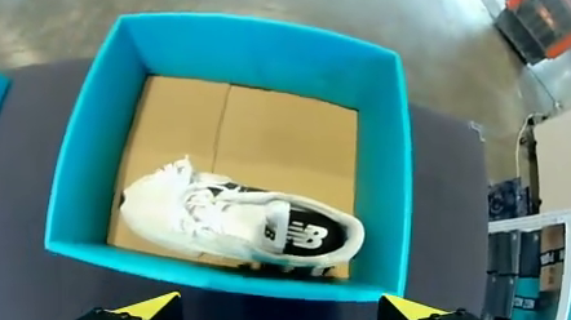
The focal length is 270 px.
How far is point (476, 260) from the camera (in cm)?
42.2
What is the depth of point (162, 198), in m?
0.289
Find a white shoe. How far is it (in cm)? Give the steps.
Pixel: (238, 225)
Edge pixels: (228, 259), (253, 187)
Size in pixels = sqrt((253 - 228)^2 + (259 - 187)^2) = 76 px
Physical size: about 8.0 cm
Depth = focal length * physical size / size in pixels = 270 * 8.0 / 76 = 28.4 cm
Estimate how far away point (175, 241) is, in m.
0.283
